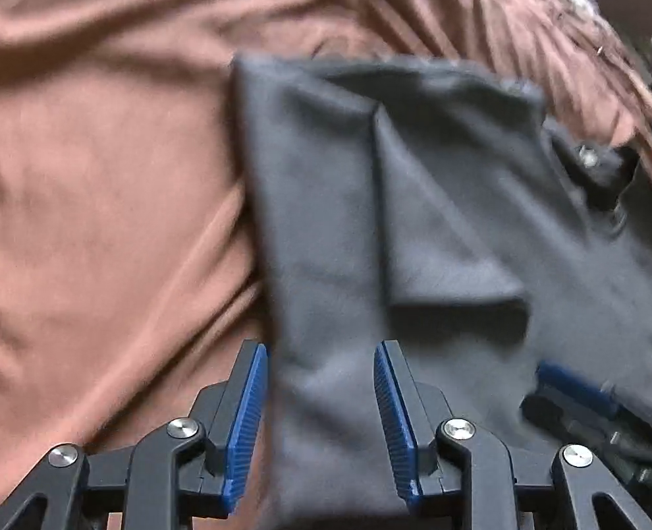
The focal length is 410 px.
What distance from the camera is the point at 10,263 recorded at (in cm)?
12.2

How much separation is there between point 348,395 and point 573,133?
32.4cm

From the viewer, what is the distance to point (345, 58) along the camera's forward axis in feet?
0.71

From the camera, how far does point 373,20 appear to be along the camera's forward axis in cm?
23.6

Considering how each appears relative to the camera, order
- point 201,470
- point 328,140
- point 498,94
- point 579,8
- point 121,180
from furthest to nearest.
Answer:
1. point 579,8
2. point 498,94
3. point 328,140
4. point 121,180
5. point 201,470

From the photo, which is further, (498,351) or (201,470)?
(498,351)

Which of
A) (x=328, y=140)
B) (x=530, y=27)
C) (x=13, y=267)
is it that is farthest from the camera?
(x=530, y=27)

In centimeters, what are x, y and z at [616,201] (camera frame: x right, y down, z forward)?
(27.7, -5.6, 31.1)

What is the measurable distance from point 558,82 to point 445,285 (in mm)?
273

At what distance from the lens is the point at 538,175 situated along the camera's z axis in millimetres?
252

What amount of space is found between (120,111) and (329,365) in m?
0.15

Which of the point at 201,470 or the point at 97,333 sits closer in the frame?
the point at 201,470

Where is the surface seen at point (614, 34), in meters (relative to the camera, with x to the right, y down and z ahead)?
(0.632, -0.487, 0.607)

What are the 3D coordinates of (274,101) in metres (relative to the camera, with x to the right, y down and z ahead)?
(-0.025, -0.078, 0.182)

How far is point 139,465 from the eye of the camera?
6.4 cm

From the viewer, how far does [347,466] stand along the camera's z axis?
0.13 m

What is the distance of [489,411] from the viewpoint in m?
0.17

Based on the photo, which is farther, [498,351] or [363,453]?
[498,351]

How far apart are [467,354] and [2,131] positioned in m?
0.24

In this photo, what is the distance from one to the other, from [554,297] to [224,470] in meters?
0.23

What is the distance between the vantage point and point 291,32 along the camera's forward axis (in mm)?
212

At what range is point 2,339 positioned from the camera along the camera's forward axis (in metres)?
0.11

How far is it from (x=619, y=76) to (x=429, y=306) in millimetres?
568
